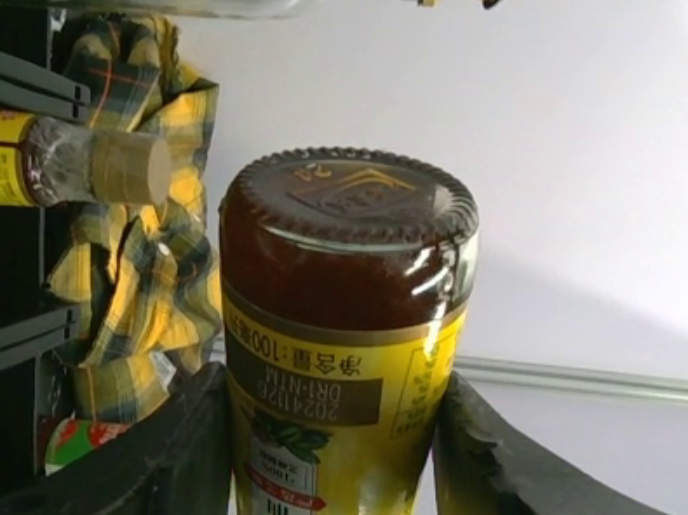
So which is further, point (413, 230) or point (215, 54)?
Answer:
Point (215, 54) is deeper.
distance from camera to point (514, 508)?
Answer:
Close to 0.077 m.
So which is further, point (532, 475) or point (530, 347)?
Answer:
Point (530, 347) is the farther one.
I want to know how far point (220, 416) is from the camera.
Answer:
It's roughly 0.116 m from the lens.
what depth is point (248, 300) at
Answer:
Estimated at 0.105 m.
Work out how far point (514, 508) is from point (248, 300).
Answer:
0.050 m
